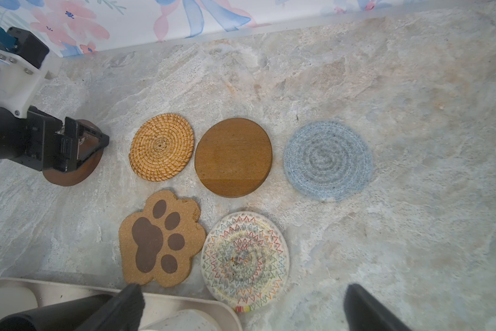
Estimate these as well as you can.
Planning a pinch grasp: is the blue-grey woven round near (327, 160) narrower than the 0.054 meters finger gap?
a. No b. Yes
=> a.
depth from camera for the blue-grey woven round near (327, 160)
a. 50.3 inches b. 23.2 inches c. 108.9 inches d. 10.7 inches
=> d.
